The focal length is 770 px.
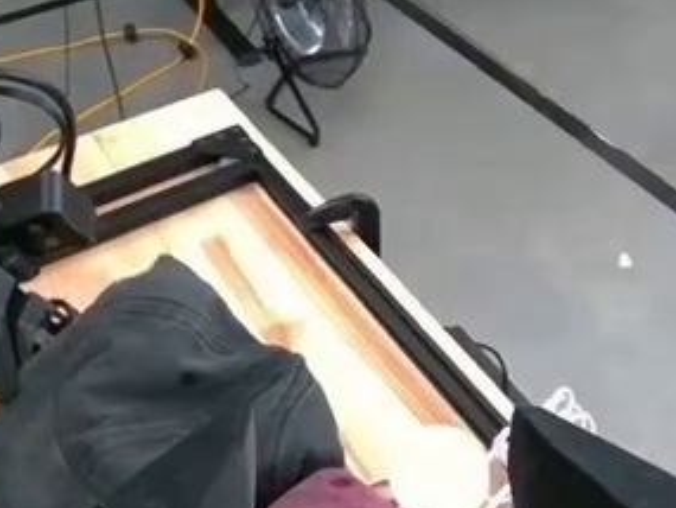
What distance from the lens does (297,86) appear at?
7.981ft

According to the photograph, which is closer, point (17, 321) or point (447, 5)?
point (17, 321)

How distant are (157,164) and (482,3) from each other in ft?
7.275

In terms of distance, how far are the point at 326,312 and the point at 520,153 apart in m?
1.609

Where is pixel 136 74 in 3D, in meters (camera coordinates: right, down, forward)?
(-0.652, -0.575, 2.502)

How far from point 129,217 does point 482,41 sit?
2.058 meters

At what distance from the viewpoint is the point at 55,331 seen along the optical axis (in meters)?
0.481

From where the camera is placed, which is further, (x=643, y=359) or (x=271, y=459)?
(x=643, y=359)

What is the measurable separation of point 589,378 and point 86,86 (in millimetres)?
1766

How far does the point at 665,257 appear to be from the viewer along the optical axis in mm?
1880

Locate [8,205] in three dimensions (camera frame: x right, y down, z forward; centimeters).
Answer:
(-20.1, -2.9, 46.6)

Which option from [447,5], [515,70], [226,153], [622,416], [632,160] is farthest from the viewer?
[447,5]

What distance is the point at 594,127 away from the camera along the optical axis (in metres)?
2.262

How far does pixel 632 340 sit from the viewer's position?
5.579ft

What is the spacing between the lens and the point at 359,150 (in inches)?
87.01

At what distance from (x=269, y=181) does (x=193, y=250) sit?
0.114 meters

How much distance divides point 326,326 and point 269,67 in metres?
1.952

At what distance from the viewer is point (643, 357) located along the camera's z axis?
1.667 meters

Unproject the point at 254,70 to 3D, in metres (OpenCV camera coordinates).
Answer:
(-0.267, -0.586, 2.498)

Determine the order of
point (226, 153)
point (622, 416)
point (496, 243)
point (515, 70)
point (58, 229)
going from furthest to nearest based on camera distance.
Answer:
point (515, 70), point (496, 243), point (622, 416), point (226, 153), point (58, 229)

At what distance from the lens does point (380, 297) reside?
694 mm

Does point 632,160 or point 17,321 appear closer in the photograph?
point 17,321

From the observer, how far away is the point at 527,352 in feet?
5.529
